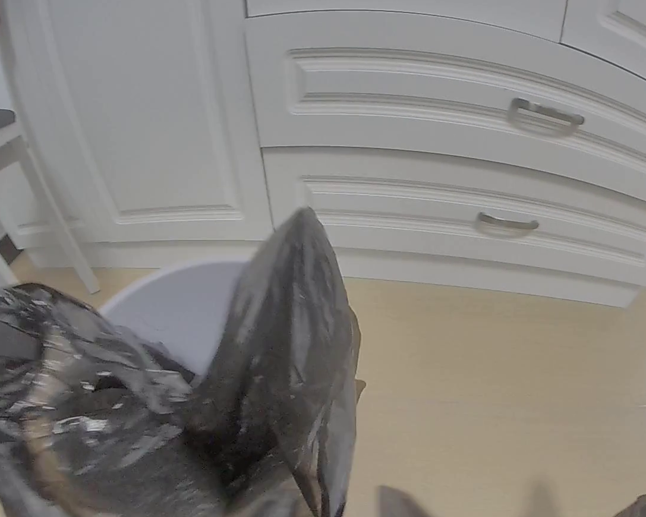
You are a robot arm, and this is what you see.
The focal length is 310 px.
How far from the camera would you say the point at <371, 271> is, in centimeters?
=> 59.7 cm.
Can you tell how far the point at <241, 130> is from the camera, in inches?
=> Around 18.0 in.
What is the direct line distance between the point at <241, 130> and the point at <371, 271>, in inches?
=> About 13.3 in, straight-line.
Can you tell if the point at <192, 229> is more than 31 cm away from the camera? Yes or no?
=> yes
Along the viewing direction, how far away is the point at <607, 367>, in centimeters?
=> Its depth is about 41.2 cm.
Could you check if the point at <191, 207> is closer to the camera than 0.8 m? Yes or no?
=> yes
